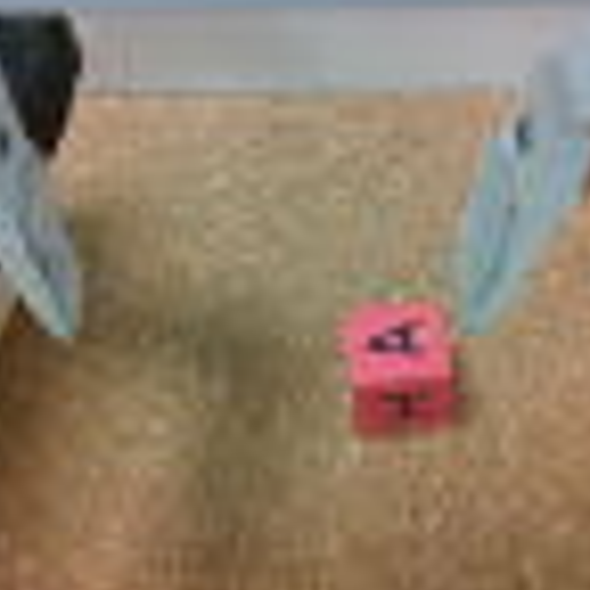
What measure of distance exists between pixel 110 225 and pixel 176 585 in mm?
183

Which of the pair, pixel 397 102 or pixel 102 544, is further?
pixel 397 102

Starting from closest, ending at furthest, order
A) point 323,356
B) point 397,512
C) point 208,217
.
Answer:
point 397,512
point 323,356
point 208,217

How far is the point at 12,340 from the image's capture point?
14.95 inches

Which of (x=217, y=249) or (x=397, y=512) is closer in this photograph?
(x=397, y=512)

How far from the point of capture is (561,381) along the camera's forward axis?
1.107 feet

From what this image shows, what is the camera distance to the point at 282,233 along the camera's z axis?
399 millimetres

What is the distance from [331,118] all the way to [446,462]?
7.89 inches

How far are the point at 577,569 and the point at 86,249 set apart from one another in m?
0.252

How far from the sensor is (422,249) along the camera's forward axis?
0.383 metres

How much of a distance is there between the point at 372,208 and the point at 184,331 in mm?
106

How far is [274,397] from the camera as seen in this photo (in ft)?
1.131

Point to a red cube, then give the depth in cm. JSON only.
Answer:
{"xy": [397, 364], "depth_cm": 31.1}

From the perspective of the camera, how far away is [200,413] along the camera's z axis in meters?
0.344

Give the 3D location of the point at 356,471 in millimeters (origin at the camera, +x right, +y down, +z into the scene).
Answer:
(23, 66, 321)

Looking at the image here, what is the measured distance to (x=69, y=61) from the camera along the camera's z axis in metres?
0.279

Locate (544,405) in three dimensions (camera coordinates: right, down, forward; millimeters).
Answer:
(95, 42, 331)

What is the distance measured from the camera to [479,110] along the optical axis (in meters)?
0.435
